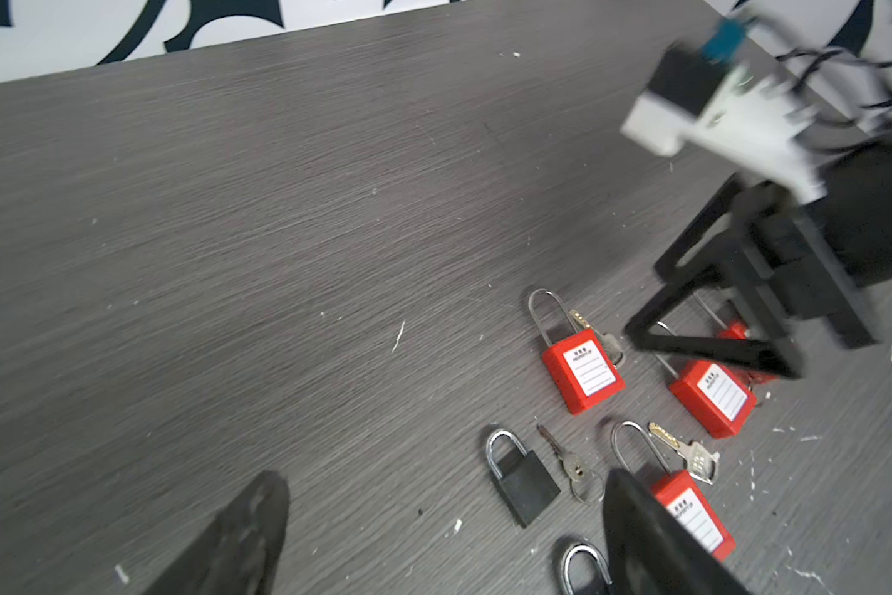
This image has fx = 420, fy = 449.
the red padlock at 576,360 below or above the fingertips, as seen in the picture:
above
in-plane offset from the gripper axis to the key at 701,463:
7.4 inches right, 6.6 inches down
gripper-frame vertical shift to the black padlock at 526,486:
5.8 inches down
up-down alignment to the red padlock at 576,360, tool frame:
4.2 inches down
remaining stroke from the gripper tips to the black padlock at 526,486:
4.4 inches
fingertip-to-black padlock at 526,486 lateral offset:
2.2 inches right
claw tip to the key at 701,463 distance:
11.4 inches
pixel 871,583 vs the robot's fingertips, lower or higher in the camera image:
lower
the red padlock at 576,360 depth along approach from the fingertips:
6.8 inches
